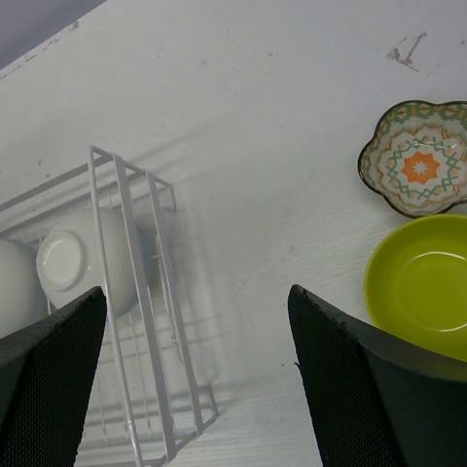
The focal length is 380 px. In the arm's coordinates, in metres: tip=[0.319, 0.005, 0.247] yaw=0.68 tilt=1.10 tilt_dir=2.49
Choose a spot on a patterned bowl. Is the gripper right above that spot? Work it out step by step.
Patterned bowl: at (429, 156)
Spot straight below the gripper: (306, 297)
Gap right in the picture ≈ 0.111 m
Gap up in the picture ≈ 0.118 m
Picture right, in the arm's axes = (cos(yaw), sin(yaw)) = (cos(0.68), sin(0.68)) = (0.778, 0.629)
Picture up, in the arm's axes = (-sin(yaw), cos(yaw)) = (-0.629, 0.778)
Move = gap right × picture right + gap up × picture up = 0.111 × (0.778, 0.629) + 0.118 × (-0.629, 0.778) = (0.012, 0.162) m
Target = tip + move = (0.319, 0.005) + (0.012, 0.162) = (0.331, 0.167) m
Distance to move = √(0.012² + 0.162²) = 0.162 m
Lined up (within 0.02 m)? 0.162 ≥ 0.02, so no
